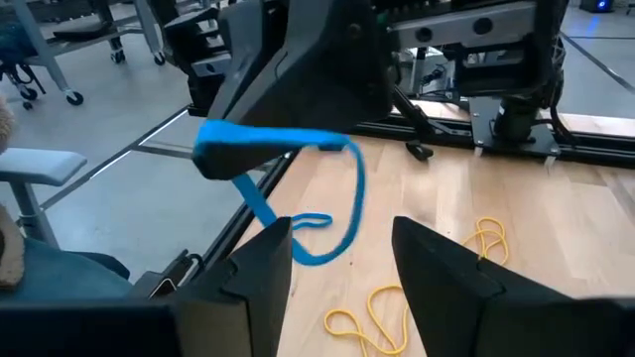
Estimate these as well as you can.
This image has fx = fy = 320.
the surface at (352, 35) depth value: 113 millimetres
sensor-to-surface at (518, 25) distance: 116 millimetres
the surface at (140, 177) distance from lens: 1995 millimetres
the surface at (342, 106) vs the surface at (446, 161) nearer camera: The surface at (342, 106)
